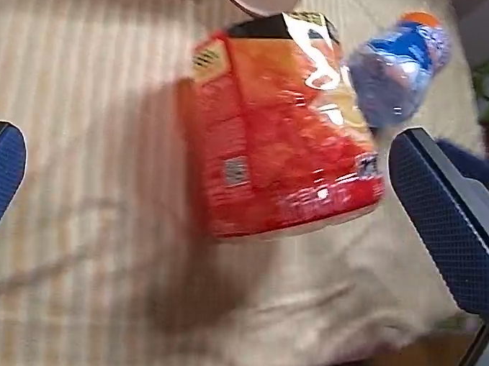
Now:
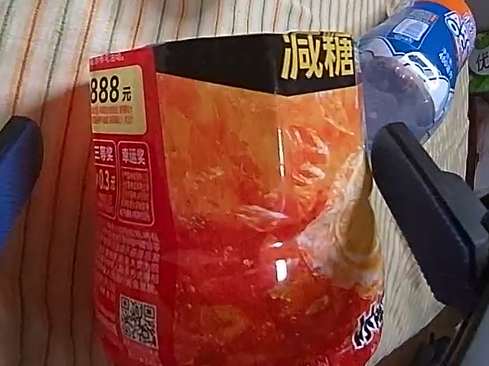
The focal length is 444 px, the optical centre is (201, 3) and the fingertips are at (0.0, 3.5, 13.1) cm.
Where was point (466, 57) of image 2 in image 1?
[445, 59]
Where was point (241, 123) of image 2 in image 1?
[273, 53]
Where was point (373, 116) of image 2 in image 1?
[370, 96]
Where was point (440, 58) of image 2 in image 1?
[410, 50]
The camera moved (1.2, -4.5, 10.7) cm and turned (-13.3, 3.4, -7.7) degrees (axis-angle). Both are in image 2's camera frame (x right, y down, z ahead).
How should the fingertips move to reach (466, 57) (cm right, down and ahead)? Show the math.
Match in image 1: (445, 59)
Lens distortion: large, but it mostly cancels out here
Without the rotation = (445, 59) rotated by (13.3, -3.4, 7.7) degrees = (407, -15)
Disparity in y = -15 - 57 = -72 px
Pixels from centre = -15 - 3 = -18 px
Depth = (focal length * move down - pixels from centre * move ahead) / disparity = (444 * (-4.5) - (-18) * 10.7) / (-72) = (-1998 - (-192.6)) / (-72) = -1805.4 / (-72) = 25.1 cm
Right of the camera ≈ 17.3 cm
Down from the camera ≈ 3.6 cm
From the fingertips = (right, down, depth) - fingertips = (17.3, 3.6, 25.1) - (0.0, 3.5, 13.1) = (17.3, 0.1, 12.0) cm
Would closing now pinch that exact spot? no
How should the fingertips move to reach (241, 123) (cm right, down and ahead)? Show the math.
Match in image 1: (273, 53)
Lens distortion: small
Without the rotation = (273, 53) rotated by (13.3, -3.4, 7.7) degrees = (246, -43)
Disparity in y = -43 - 123 = -166 px
Pixels from centre = -43 - 3 = -46 px
Depth = (focal length * move down - pixels from centre * move ahead) / disparity = (444 * (-4.5) - (-46) * 10.7) / (-166) = (-1998 - (-492.2)) / (-166) = -1505.8 / (-166) = 9.1 cm
Right of the camera = (x - centre x) * depth / focal length = (241 - 201) * 9.1 / 444 = 0.8 cm
Down from the camera = (y - centre y) * depth / focal length = (123 - 3) * 9.1 / 444 = 2.5 cm
From the fingertips = (right, down, depth) - fingertips = (0.8, 2.5, 9.1) - (0.0, 3.5, 13.1) = (0.8, -1.0, -4.0) cm
Would closing now pinch that exact spot? no
